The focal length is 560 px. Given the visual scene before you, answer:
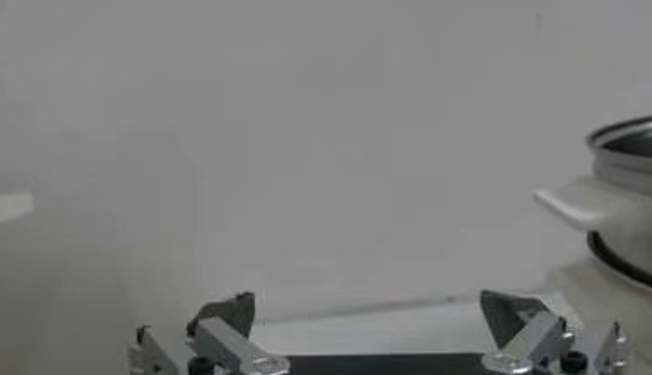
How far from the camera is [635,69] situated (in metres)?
0.618

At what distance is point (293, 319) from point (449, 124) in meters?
0.305

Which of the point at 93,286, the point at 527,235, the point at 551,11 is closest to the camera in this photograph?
the point at 551,11

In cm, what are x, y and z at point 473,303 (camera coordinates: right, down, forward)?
(17.7, 14.0, 67.5)

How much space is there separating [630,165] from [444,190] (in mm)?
364

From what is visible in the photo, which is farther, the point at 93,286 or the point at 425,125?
the point at 93,286

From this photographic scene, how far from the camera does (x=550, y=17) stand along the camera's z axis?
61.3 cm

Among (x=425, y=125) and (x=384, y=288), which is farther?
(x=384, y=288)

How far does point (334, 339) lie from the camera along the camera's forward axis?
636 mm

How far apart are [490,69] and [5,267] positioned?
0.649 metres

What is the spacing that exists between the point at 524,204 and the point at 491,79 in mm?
154

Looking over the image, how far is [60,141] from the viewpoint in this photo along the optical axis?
0.686 meters

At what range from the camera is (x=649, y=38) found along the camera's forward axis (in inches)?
23.99

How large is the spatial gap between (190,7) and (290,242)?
29.8cm

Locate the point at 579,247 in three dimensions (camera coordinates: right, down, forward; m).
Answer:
(0.307, 0.072, 0.673)

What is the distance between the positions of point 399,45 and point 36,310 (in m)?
0.569

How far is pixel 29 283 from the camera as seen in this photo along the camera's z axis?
2.400 feet

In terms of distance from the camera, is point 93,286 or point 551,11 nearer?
point 551,11

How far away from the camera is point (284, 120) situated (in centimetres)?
66.0

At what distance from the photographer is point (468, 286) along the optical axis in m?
0.695

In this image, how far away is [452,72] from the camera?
634mm

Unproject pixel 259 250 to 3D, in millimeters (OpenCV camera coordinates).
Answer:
(-82, 78, 700)

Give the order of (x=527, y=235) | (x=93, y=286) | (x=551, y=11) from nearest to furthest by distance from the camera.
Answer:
(x=551, y=11)
(x=527, y=235)
(x=93, y=286)
